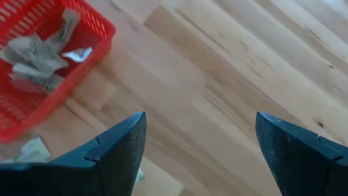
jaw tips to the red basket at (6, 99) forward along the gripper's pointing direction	112 mm.
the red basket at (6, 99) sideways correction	215 mm to the left.
